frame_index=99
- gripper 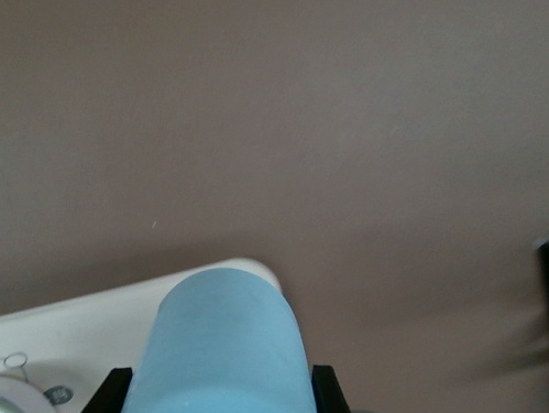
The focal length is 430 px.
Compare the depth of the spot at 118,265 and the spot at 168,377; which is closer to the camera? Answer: The spot at 168,377.
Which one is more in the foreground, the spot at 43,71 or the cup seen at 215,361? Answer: The cup seen at 215,361.
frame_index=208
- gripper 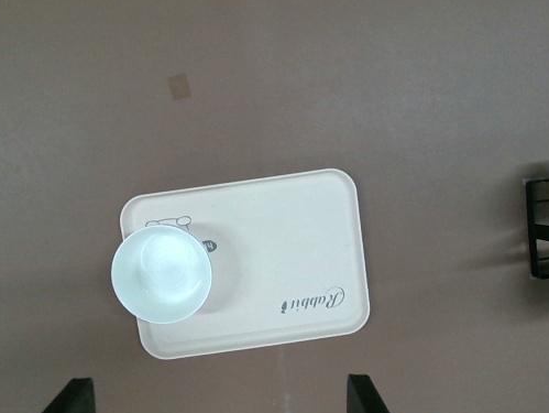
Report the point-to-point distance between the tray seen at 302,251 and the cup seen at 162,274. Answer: 18.2 cm.
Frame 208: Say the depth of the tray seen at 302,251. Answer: 55.8 cm.
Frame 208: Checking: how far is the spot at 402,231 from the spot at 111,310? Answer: 39.7 cm.
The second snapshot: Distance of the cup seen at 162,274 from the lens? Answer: 53.2 cm.
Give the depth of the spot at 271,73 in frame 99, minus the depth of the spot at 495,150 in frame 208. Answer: -22.9 cm.
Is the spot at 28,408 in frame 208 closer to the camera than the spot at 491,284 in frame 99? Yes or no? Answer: No.
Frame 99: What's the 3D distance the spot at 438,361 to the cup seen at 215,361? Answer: 31.1 cm.
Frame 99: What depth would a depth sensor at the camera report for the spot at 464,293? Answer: 36.9 cm.
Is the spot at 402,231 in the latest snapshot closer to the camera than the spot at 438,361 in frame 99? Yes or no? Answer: No.
